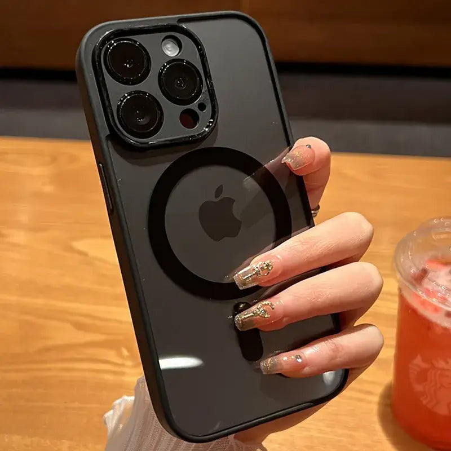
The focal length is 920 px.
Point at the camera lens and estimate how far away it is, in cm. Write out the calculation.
Pixel: (140, 114)
Opposite edges: (125, 94), (155, 133)
Apparent span = sqrt((155 - 125)^2 + (133 - 94)^2) = 49 px
True span ≈ 1.8 cm
Distance = focal length * true span / apparent span = 920 * 1.8 / 49 = 33.8 cm
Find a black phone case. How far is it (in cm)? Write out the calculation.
Pixel: (181, 245)
Opposite edges: (184, 18), (225, 434)
Apparent span = sqrt((225 - 184)^2 + (434 - 18)^2) = 418 px
True span ≈ 15.1 cm
Distance = focal length * true span / apparent span = 920 * 15.1 / 418 = 33.2 cm
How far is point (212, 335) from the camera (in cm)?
32.7
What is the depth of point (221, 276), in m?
0.333
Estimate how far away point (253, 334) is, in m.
0.332
